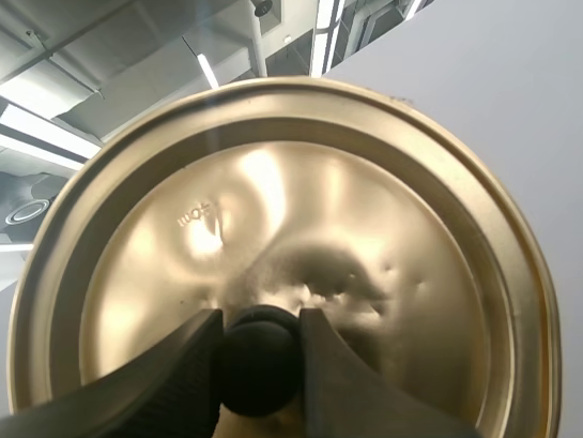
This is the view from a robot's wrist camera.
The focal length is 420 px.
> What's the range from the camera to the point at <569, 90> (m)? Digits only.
0.450
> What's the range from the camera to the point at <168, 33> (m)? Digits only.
1.716
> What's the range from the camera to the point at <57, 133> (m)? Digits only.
1.294
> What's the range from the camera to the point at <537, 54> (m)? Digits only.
0.468
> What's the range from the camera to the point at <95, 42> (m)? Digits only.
1.596
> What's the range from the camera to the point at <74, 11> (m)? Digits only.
1.434
